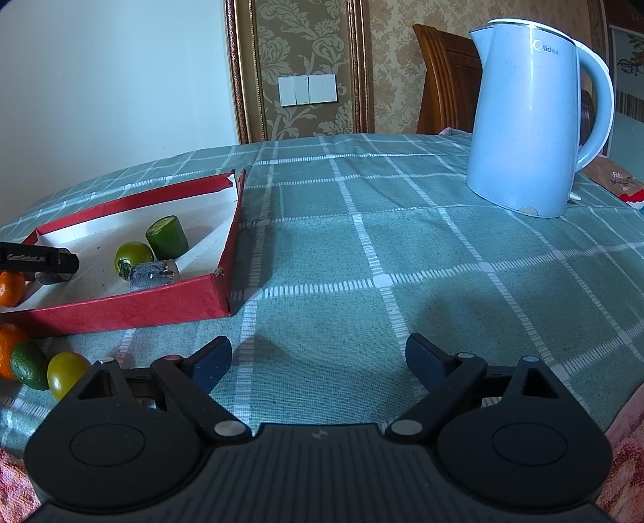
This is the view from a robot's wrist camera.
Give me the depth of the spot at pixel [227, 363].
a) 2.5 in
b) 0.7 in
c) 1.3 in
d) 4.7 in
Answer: d
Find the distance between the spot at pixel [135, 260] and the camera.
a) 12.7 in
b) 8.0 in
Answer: b
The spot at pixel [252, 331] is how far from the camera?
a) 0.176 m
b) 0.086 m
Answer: a
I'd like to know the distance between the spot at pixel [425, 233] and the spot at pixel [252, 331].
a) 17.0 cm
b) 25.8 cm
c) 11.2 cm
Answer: a
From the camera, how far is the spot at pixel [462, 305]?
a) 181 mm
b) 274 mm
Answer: a
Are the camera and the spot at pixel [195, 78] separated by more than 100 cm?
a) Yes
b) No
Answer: b
